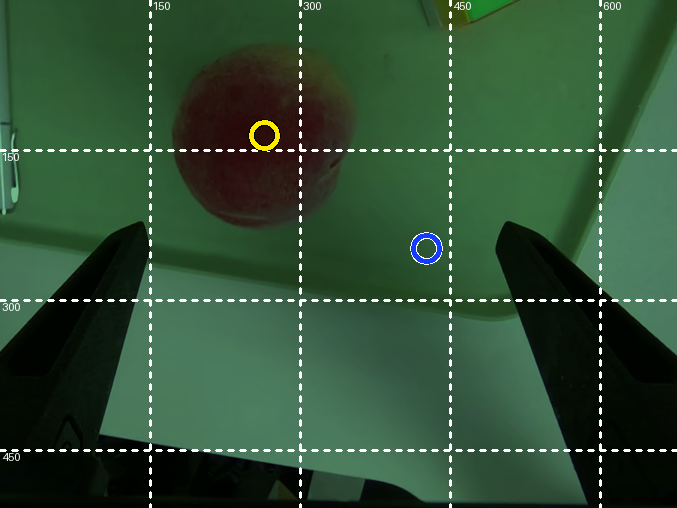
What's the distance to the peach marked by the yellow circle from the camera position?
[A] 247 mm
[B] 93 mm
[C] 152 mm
C
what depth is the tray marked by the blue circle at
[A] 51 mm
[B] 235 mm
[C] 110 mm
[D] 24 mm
B
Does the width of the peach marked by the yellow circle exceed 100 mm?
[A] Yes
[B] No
B
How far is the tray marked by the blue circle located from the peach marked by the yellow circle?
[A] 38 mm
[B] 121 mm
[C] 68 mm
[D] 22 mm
B
